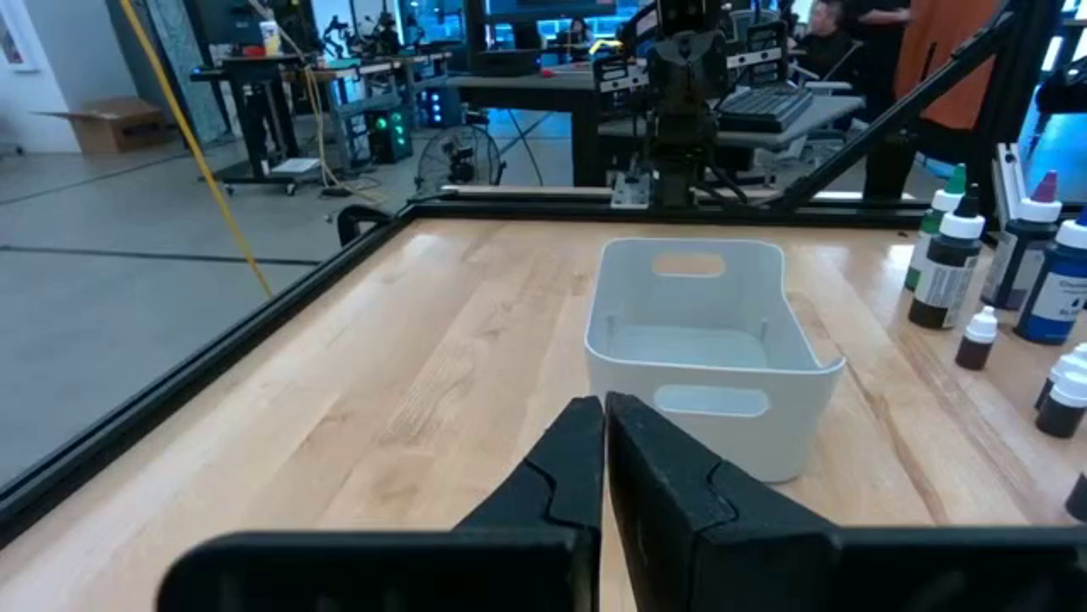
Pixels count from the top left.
Q: length the placed bottle at (957, 245) please
(Unit: mm)
A: Estimated 121 millimetres.
Q: How far is the placed bottle at (957, 245) from where the picture was taken, in mm?
A: About 439 millimetres.
Q: Distance from the white cap at (982, 323) to the placed bottle at (957, 245), in mm?
A: ~71 millimetres
